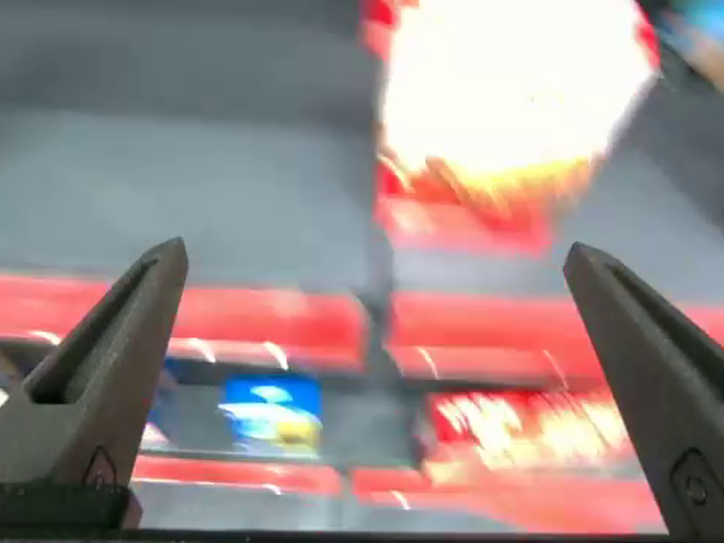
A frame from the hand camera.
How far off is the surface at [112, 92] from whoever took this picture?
Approx. 37 cm
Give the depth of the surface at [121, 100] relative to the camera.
Approx. 37 cm
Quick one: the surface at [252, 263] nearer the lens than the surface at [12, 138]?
Yes
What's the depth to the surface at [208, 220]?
Approx. 30 cm
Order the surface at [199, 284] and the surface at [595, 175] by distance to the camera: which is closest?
The surface at [199, 284]
